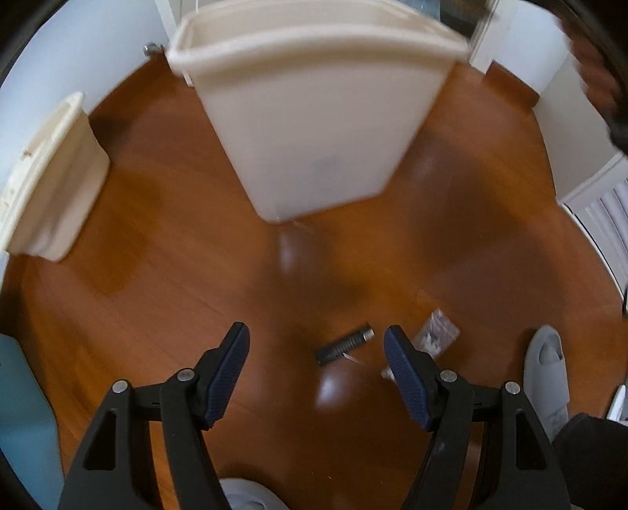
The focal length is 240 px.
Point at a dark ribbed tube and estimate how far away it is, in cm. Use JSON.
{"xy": [344, 343], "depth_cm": 30.6}
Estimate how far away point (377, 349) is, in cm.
30.8
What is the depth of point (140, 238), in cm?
35.1
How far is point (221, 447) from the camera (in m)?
0.265
